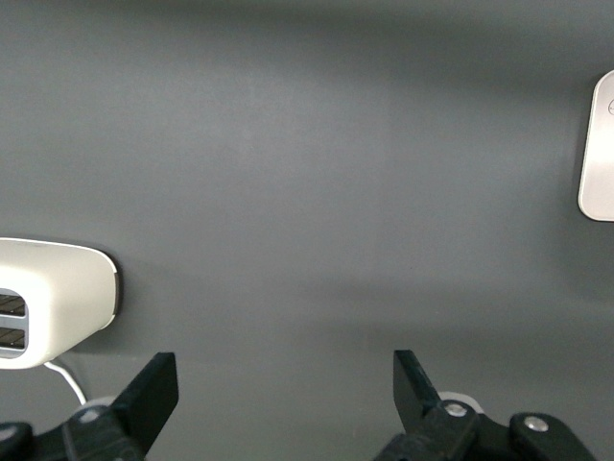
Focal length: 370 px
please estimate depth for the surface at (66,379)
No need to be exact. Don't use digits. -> six hundred thirty-one millimetres
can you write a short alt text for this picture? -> a black robot gripper over a grey surface, with a white toaster partly in view at left and a pale rounded object at the right edge.
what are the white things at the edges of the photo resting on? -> a plain grey surface
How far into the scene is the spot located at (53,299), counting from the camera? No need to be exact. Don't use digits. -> four hundred fifty-six millimetres
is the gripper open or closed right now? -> open
